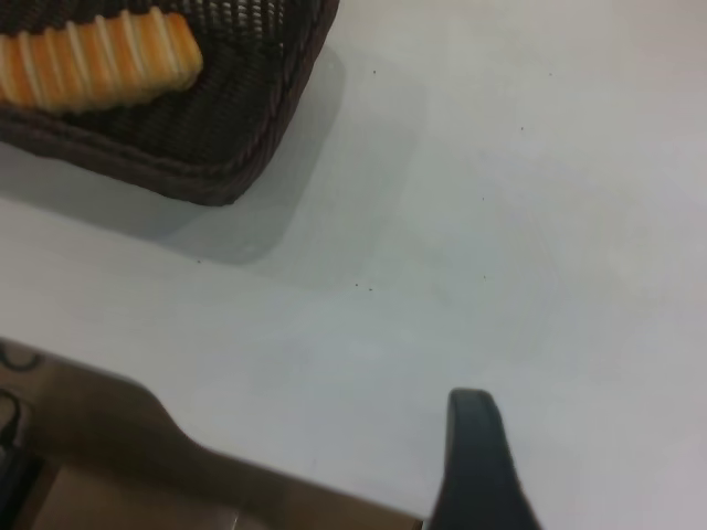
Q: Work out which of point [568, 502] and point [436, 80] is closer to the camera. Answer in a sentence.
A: Point [568, 502] is nearer.
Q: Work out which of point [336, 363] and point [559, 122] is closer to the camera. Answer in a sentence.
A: Point [336, 363] is nearer.
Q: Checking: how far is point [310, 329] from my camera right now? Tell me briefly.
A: About 43.5 cm from the camera.
